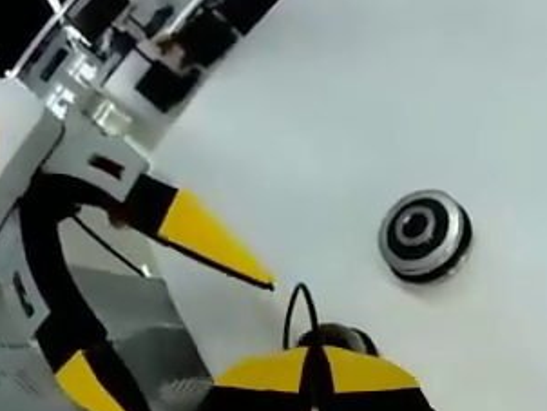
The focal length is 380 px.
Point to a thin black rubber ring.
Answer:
(296, 303)

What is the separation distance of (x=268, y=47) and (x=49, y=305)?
440 millimetres

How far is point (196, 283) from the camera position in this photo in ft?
0.995

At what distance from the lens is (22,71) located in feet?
15.300

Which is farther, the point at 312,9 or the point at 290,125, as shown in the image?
the point at 312,9

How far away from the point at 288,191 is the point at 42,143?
0.175m

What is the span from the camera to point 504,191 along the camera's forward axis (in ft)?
0.519

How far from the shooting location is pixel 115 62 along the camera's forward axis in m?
3.578

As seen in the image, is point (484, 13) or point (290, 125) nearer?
point (484, 13)

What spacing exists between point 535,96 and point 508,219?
0.077 meters

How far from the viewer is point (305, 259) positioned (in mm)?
231

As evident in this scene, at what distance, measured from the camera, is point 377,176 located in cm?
22.5

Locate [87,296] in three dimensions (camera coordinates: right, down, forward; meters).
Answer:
(-0.163, 0.082, 0.303)

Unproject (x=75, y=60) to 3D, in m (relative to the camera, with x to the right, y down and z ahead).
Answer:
(-2.961, -1.998, 4.778)

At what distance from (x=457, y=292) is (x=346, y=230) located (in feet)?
0.266

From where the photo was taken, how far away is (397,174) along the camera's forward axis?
0.704 ft

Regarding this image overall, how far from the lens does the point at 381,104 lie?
259 millimetres

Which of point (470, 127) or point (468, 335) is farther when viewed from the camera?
point (470, 127)
